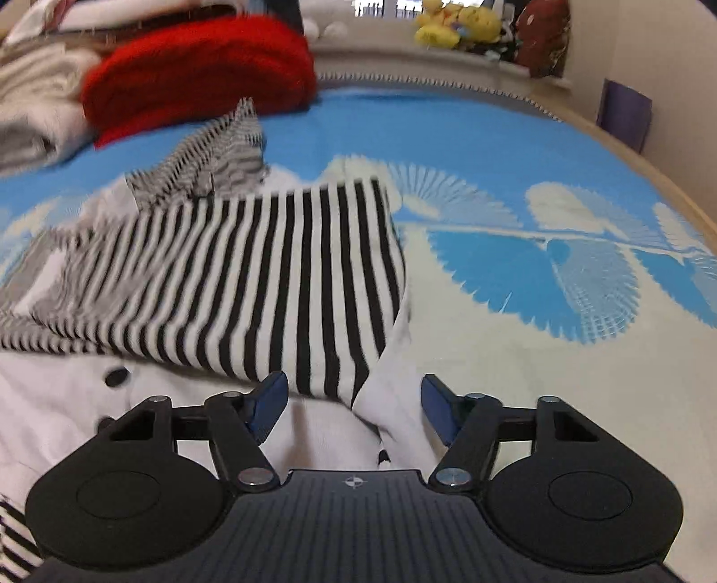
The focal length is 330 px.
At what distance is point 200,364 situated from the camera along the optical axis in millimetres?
165

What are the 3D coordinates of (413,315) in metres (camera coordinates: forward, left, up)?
(0.213, -0.035, -0.008)

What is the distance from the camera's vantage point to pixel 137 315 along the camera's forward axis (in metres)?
0.185

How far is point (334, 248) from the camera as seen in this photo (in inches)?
9.09

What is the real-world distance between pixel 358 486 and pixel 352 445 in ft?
0.315

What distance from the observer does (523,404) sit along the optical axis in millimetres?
166

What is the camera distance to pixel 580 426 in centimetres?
7.0

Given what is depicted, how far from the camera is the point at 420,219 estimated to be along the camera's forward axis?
30.1 cm

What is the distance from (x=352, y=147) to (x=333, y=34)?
0.882 meters

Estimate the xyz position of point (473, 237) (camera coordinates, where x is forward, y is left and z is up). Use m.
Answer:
(0.286, -0.103, 0.059)

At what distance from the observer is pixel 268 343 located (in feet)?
0.566

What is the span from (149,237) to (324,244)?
0.518 ft

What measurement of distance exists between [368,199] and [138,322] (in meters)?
0.198

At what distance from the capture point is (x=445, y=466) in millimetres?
61

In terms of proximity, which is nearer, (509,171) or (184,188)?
(184,188)

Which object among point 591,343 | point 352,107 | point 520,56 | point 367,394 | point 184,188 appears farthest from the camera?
point 520,56

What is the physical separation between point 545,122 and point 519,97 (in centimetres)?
40.4

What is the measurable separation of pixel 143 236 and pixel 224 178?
0.098 metres

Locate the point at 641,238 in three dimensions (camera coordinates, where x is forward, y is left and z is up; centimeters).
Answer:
(32.4, -37.7, 8.5)

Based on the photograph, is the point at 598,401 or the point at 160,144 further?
the point at 160,144

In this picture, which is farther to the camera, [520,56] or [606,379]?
[520,56]

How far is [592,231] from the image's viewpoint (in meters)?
0.318

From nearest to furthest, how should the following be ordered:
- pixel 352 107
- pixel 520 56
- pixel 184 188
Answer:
pixel 184 188 → pixel 352 107 → pixel 520 56
